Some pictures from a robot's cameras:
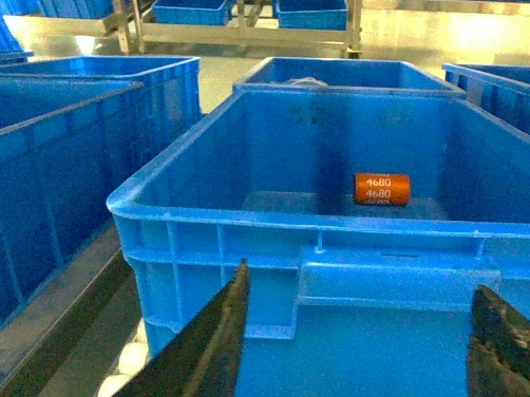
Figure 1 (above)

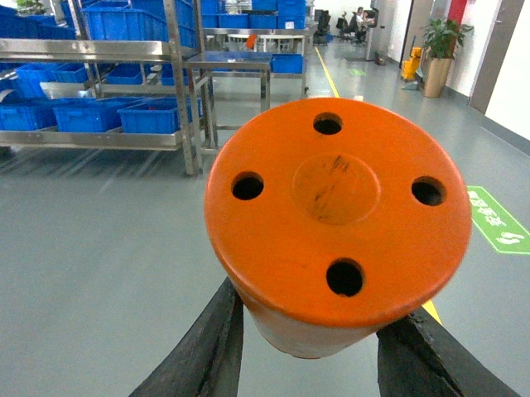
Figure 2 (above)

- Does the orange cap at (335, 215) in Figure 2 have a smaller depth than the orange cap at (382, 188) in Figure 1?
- Yes.
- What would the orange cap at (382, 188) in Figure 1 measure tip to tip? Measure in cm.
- About 8.1 centimeters.
